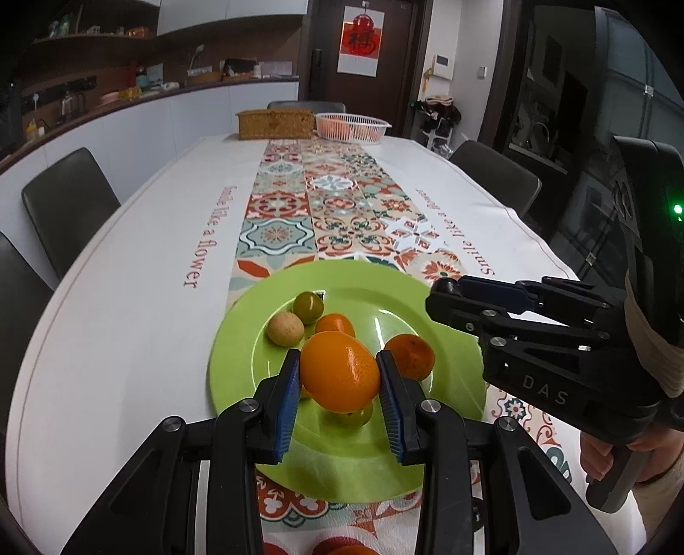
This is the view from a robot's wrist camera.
(1) How far does the camera sit from the orange seen at (x=339, y=372)? (Unit: inches) No need to be exact. Write numbers in words.
Solution: Four inches
(2) i need the depth for the plate seen at (x=239, y=342)
(Unit: inches) No need to be exact. Write numbers in words.
Solution: Seven inches
(3) Please tell me the depth of the surface at (x=214, y=170) as seen from the camera. (Unit: inches) No need to be exact. Write numbers in words.
Solution: Twenty inches
(4) What's the distance from my viewpoint to the surface at (x=530, y=170)? (Unit: inches) No need to be exact. Write numbers in words.
Solution: Sixty-three inches
(5) Depth order question: does the surface at (x=359, y=344) come after the surface at (x=334, y=64) going away from the camera?
Solution: No
(6) How far does the camera sit from the surface at (x=370, y=136)? (Unit: inches) No need to be exact. Write numbers in words.
Solution: Thirty inches
(7) When you look at this photo, can you tell me which of the two, the surface at (x=495, y=428) or the surface at (x=452, y=306), is positioned farther away from the camera that took it?
Solution: The surface at (x=452, y=306)
(8) Give me the direct distance from the plate seen at (x=239, y=342) to the orange seen at (x=339, y=372). (Unit: inches) No need to be exact. Write numbers in words.
Solution: Five inches
